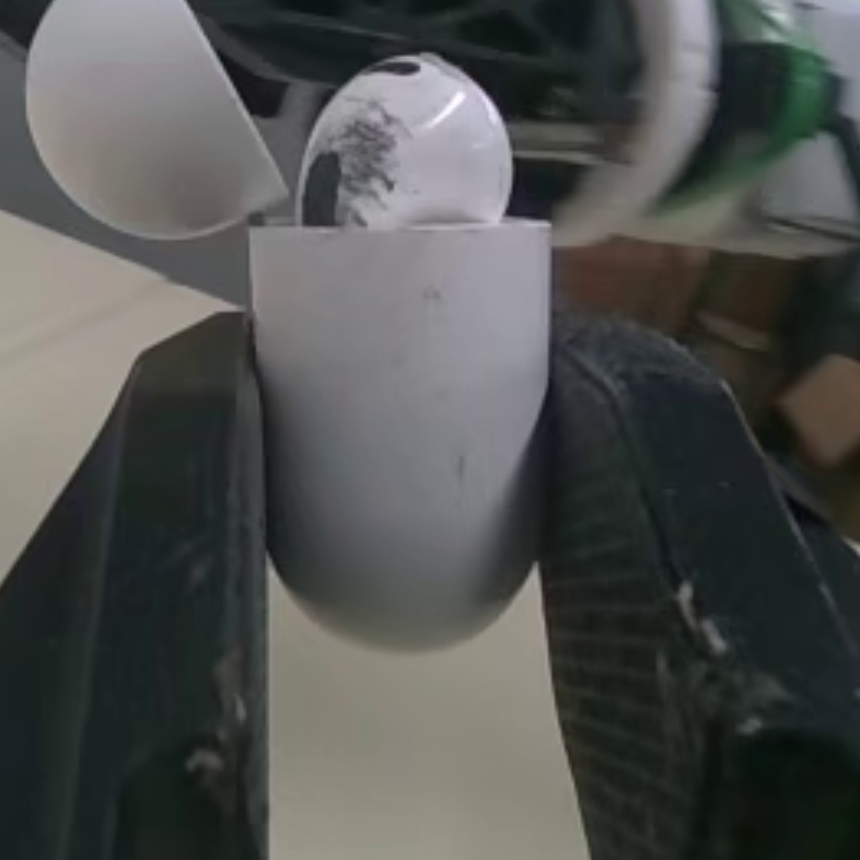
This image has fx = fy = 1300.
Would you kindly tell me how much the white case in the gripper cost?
Sorry, I can't tell its price.
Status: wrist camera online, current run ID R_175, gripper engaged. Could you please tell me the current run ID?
The current run ID is R_175.
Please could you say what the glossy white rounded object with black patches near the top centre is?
An earbud.
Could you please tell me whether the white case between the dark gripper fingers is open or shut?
It's open.
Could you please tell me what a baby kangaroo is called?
A baby kangaroo is called a joey.
